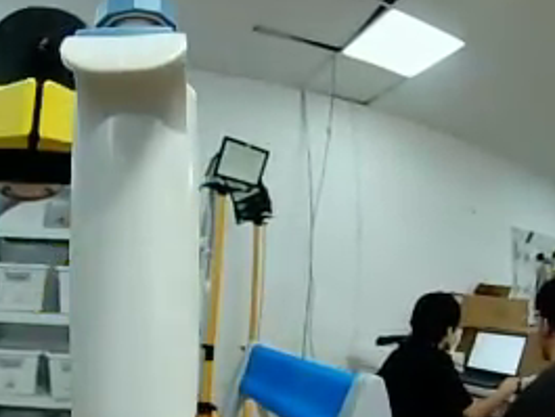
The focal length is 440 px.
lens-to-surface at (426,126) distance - 3.8 m
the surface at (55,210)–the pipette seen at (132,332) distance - 2.5 m
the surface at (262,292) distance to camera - 2.8 m
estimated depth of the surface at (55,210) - 2.3 m
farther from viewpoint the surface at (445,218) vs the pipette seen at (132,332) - the surface at (445,218)
